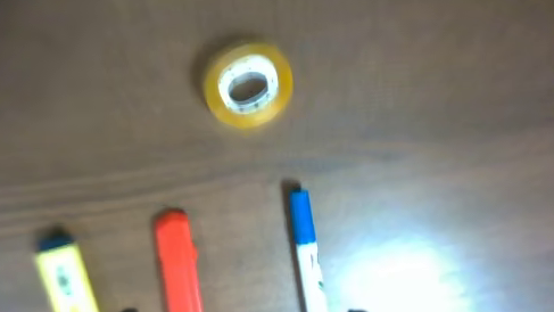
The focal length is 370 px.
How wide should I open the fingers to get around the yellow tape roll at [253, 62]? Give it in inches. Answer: It measures about 2.3 inches.
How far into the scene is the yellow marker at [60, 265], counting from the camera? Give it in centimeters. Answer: I'd estimate 25.2 centimeters.
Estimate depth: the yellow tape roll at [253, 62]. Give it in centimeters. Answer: I'd say 23.5 centimeters.
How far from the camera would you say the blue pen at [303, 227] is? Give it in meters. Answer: The camera is 0.264 meters from the blue pen at [303, 227].
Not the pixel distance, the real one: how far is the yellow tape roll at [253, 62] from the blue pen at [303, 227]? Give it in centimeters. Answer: Straight line: 11.7 centimeters.
